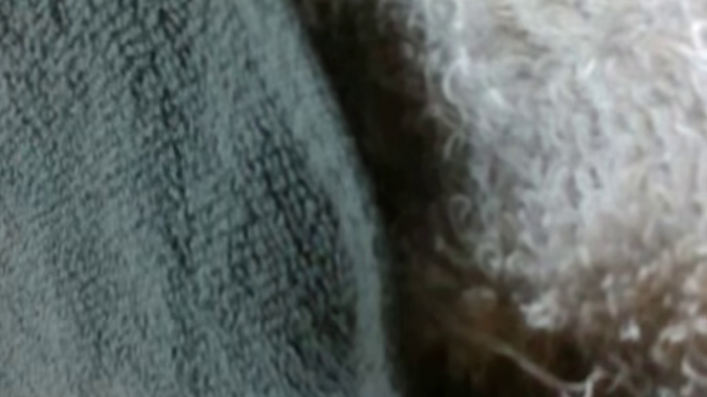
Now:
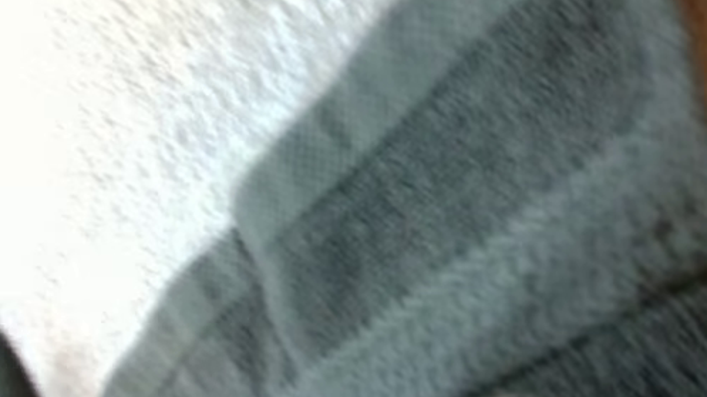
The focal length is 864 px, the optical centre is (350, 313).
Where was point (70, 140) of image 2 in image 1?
out of view
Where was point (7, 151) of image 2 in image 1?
out of view
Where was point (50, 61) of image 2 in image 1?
out of view
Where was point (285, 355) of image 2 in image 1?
out of view
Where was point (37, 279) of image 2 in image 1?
out of view
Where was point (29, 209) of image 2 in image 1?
out of view
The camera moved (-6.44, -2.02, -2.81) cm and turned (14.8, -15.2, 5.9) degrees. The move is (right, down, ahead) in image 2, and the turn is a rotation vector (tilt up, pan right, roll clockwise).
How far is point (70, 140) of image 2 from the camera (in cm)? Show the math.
In image 1: out of view, so can't triangulate
Depth by eye ≈ 31.3 cm
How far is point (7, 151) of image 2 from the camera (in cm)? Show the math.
In image 1: out of view, so can't triangulate
Depth by eye ≈ 36.1 cm
